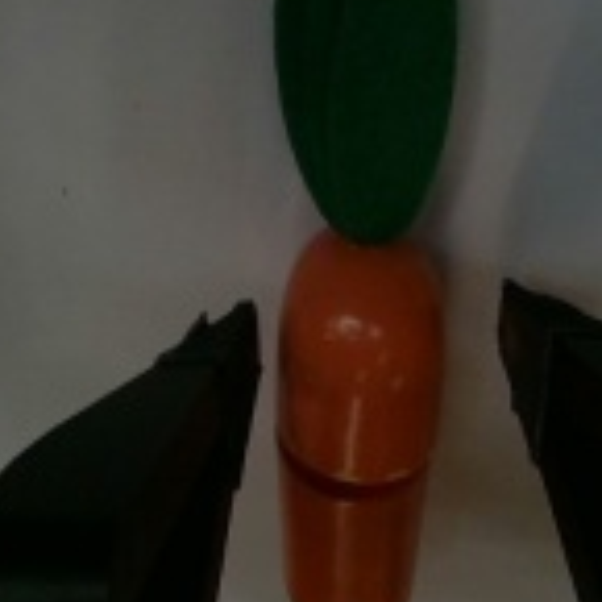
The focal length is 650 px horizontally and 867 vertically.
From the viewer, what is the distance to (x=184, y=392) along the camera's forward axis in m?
0.104

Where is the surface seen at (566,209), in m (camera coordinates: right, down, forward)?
(0.061, -0.016, 0.145)

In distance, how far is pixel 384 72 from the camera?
0.127 meters

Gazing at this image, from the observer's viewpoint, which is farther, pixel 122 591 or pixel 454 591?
pixel 454 591

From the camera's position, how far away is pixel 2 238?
192 mm

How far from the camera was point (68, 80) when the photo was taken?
0.553ft

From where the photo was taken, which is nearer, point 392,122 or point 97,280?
point 392,122

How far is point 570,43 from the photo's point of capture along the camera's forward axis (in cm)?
13.2

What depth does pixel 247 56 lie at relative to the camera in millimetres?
153

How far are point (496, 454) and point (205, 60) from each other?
107mm

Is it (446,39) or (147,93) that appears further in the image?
(147,93)

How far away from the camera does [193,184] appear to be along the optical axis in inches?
6.66

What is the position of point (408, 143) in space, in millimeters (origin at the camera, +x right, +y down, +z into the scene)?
(22, -24, 132)

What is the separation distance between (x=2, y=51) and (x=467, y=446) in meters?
0.145

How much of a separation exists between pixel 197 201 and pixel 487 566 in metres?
0.112

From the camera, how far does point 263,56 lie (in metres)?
0.152

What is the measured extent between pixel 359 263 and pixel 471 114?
0.036 m

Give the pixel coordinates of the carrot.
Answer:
[359,475]
